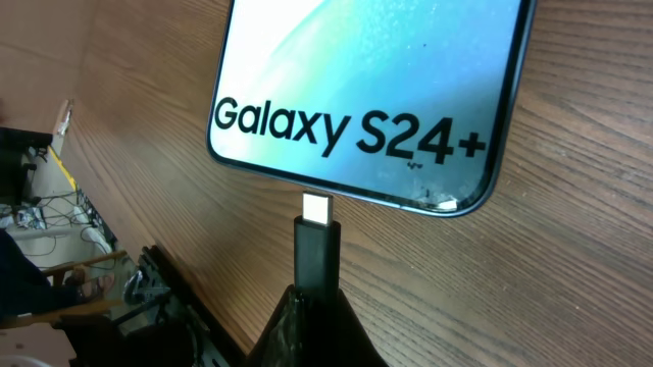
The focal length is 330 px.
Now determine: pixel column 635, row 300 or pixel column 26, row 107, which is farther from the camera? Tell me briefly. pixel column 26, row 107
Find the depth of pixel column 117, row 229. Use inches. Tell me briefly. The depth is 21.3 inches.
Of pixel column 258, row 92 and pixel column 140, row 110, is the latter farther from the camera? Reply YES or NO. YES
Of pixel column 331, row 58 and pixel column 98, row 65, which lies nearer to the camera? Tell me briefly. It's pixel column 331, row 58.
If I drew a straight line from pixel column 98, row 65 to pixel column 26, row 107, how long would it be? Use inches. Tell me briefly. Roughly 6.6 inches.
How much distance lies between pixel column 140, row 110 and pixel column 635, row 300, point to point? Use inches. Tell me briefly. Just about 23.7 inches.
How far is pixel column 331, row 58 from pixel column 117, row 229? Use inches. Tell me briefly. Just about 23.1 inches.
